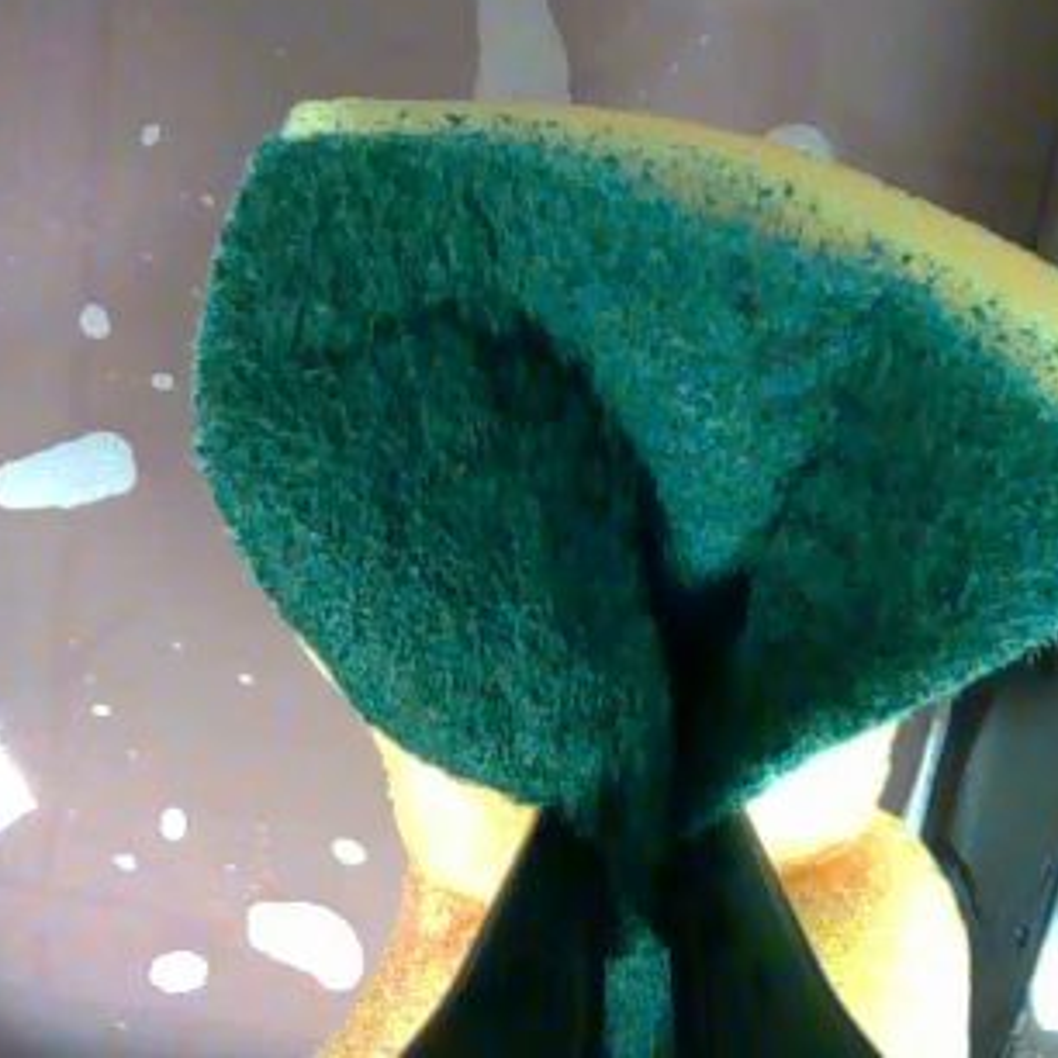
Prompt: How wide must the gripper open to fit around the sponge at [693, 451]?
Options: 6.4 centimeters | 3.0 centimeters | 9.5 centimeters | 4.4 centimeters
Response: 6.4 centimeters

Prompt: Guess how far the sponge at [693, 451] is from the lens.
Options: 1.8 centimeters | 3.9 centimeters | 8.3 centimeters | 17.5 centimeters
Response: 8.3 centimeters

